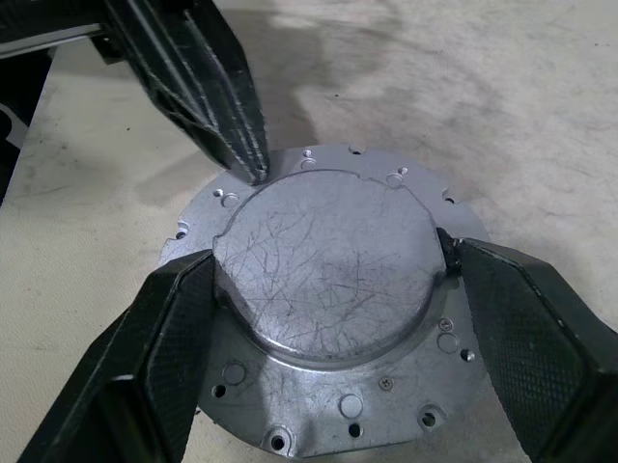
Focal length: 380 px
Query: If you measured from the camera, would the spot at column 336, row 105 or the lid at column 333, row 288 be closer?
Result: lid at column 333, row 288
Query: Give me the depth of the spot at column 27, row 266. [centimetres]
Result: 13.9
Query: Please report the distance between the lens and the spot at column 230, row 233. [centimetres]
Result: 10.2
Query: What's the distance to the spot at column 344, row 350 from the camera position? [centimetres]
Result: 8.3
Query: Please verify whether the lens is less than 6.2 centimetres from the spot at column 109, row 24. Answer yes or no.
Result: No
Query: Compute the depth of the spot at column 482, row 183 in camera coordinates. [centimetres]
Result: 16.1
